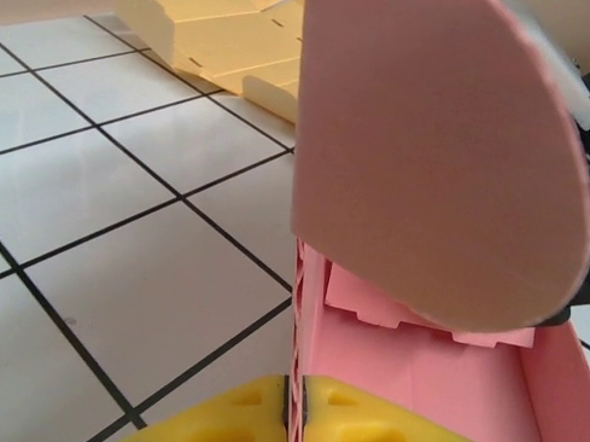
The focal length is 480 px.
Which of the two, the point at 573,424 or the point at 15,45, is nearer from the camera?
the point at 573,424

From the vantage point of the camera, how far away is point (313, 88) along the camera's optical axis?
0.06 metres

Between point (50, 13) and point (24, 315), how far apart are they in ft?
1.35

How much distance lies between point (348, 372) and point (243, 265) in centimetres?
8.4

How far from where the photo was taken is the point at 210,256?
262 mm

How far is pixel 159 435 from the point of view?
0.07 m

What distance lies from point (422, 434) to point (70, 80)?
0.40 meters

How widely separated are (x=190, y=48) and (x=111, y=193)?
0.23m

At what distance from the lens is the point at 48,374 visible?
195mm

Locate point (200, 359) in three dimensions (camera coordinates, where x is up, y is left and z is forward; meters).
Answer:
(-0.062, 0.042, 0.213)

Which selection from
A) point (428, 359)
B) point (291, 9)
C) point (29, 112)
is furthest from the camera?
point (291, 9)

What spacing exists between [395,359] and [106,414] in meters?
0.13

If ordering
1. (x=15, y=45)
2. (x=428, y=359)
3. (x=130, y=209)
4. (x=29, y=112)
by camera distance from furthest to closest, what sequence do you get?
(x=15, y=45) > (x=29, y=112) > (x=130, y=209) > (x=428, y=359)

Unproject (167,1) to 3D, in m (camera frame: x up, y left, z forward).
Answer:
(0.225, 0.131, 0.487)

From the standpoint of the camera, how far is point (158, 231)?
0.886ft

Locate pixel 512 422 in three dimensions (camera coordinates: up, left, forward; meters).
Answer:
(-0.087, -0.094, 0.205)

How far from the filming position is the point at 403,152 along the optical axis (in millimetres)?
57

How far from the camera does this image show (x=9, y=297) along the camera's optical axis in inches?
8.62

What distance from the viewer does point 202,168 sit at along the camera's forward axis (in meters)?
0.32

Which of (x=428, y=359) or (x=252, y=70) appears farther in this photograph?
(x=252, y=70)

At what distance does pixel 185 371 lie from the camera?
207 mm

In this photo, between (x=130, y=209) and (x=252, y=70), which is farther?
(x=252, y=70)

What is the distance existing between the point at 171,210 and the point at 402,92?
0.812 feet
